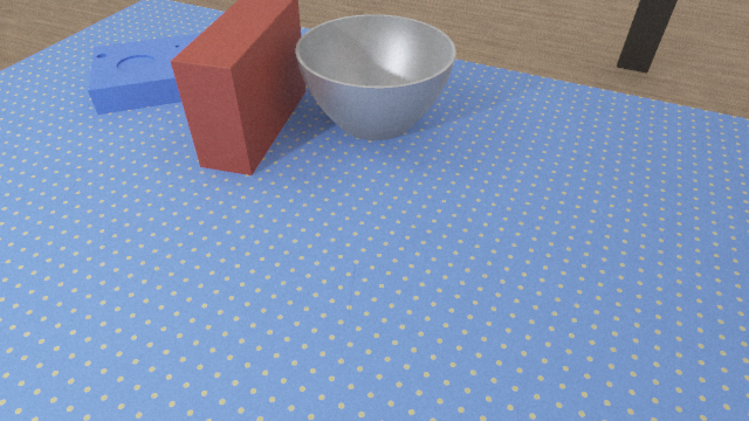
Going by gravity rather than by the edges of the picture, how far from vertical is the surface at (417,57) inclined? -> 23 degrees
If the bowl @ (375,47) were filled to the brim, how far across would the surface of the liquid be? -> 6 in
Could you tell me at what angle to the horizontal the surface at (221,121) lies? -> 90 degrees
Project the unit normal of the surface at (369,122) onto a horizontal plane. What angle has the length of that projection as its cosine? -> 27 degrees
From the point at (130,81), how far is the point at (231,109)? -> 8 in
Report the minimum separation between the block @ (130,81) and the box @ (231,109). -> 2 in
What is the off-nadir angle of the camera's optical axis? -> 47 degrees
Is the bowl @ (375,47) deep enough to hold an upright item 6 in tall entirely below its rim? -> no
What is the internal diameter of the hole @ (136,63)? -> 2 in
